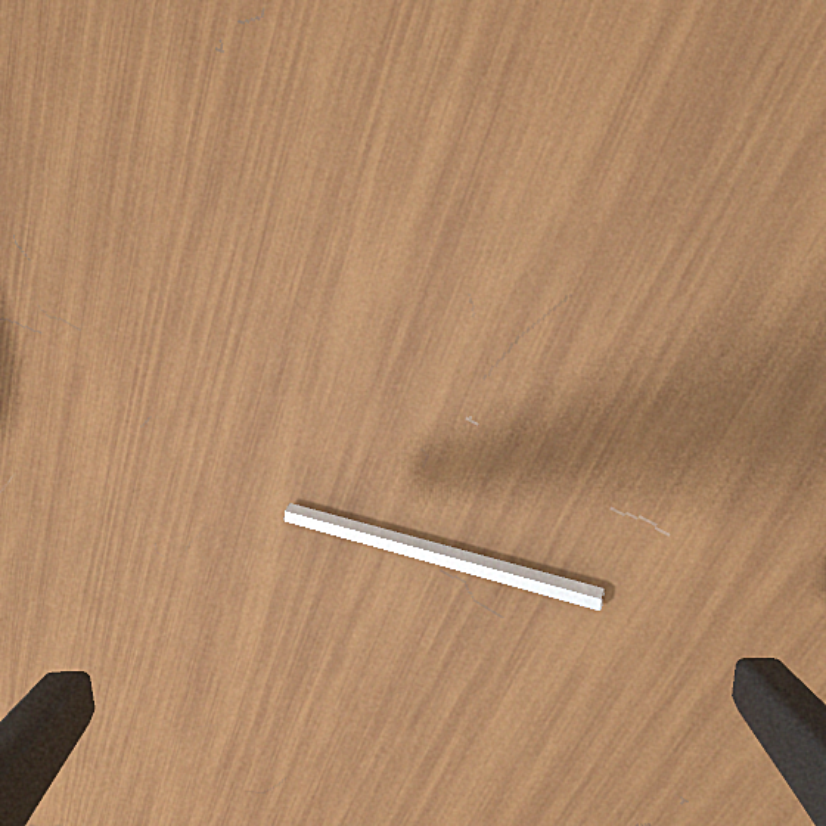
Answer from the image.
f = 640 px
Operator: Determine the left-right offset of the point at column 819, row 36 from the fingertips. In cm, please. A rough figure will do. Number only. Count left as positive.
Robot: -7
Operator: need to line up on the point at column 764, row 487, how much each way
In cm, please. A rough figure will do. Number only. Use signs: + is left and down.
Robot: -7, -3
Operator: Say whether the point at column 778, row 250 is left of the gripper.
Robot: No.
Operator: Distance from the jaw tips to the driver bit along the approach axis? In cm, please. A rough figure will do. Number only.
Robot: 5
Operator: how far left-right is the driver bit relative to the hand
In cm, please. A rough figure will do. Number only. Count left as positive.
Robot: -1
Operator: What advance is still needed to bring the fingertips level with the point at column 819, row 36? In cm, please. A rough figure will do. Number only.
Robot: 3
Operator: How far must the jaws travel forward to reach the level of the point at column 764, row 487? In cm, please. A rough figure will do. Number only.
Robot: 3
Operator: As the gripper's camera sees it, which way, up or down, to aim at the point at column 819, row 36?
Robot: up
